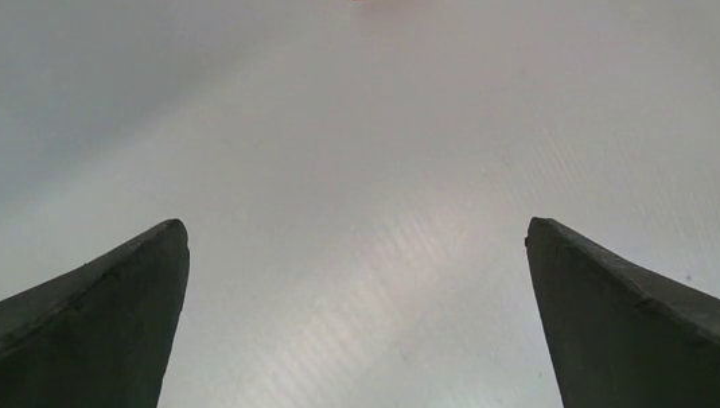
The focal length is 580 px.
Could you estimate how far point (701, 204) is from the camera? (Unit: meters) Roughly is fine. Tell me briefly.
The camera is separated from point (701, 204) by 0.38 m.
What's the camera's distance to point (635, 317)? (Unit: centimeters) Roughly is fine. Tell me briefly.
The estimated depth of point (635, 317) from the camera is 9 cm.
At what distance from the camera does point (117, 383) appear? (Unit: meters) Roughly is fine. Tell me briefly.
In this image, the depth of point (117, 383) is roughly 0.11 m.
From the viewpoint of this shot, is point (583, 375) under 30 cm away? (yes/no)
Yes.
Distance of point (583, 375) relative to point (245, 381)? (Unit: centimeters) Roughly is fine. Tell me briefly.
The vector from point (245, 381) to point (583, 375) has a length of 14 cm.
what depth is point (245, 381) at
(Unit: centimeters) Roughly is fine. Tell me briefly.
Looking through the camera, point (245, 381) is about 22 cm away.
